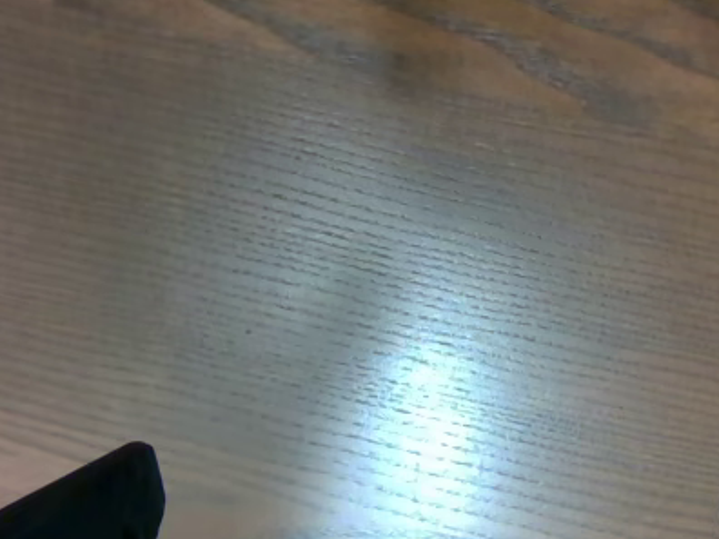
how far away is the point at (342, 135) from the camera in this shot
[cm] That's 18.9 centimeters.
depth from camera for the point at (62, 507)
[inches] Roughly 3.2 inches from the viewpoint.
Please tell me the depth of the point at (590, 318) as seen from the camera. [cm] Around 20.0 centimeters.
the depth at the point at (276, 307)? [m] 0.218 meters or so.
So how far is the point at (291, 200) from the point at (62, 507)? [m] My estimate is 0.132 meters.
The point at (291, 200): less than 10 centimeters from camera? No
